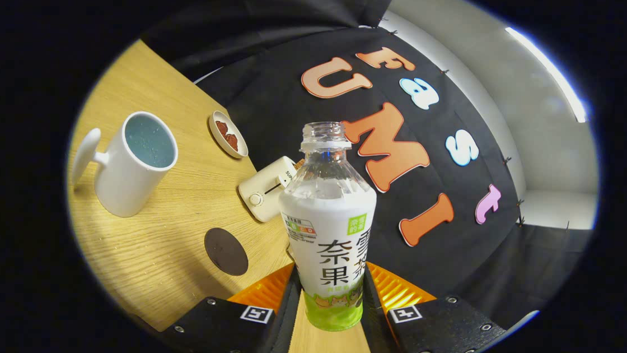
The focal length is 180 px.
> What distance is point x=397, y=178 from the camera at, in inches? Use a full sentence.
Relative to the camera, point x=397, y=178 sits at a depth of 24.3 in.
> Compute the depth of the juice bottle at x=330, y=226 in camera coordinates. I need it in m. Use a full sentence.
The juice bottle at x=330, y=226 sits 0.082 m from the camera.
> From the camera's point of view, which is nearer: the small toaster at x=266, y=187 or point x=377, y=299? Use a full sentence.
Between the small toaster at x=266, y=187 and point x=377, y=299, the one that comes first in depth is point x=377, y=299.
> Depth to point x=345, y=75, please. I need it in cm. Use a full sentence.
The distance between the lens and point x=345, y=75 is 68.3 cm.
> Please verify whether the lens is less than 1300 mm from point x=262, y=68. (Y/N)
Y
